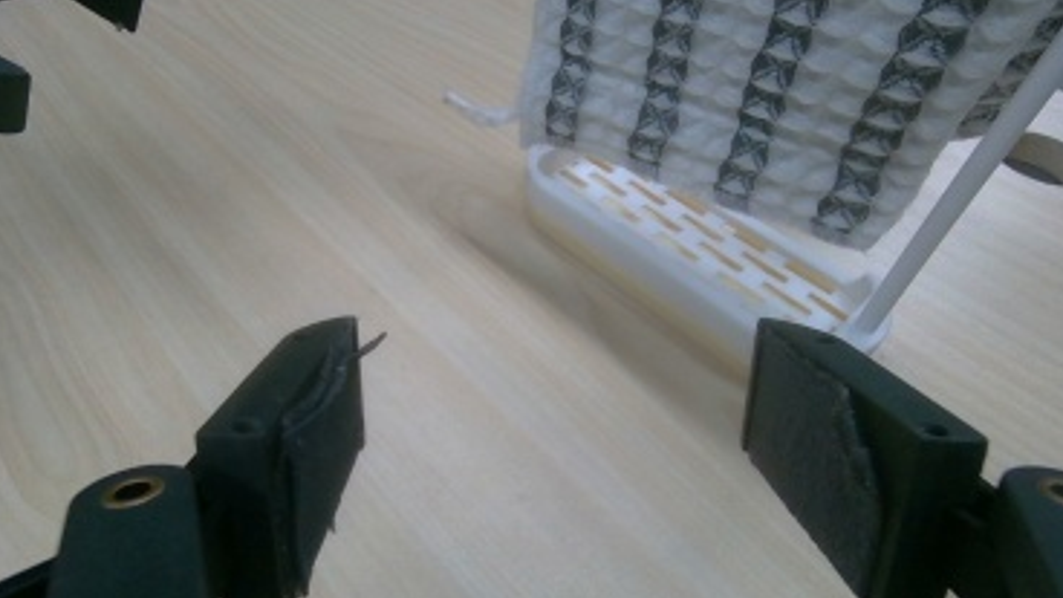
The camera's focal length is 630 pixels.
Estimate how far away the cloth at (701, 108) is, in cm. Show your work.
Actual size: about 14.5 cm
Edge pixels: (521, 108), (998, 108)
Size in the image = 998 - 521 = 477 px
Depth = focal length * actual size / size in the image = 630 * 14.5 / 477 = 19.2 cm
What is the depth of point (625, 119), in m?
0.22
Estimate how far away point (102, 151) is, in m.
0.33
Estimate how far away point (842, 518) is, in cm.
7.8
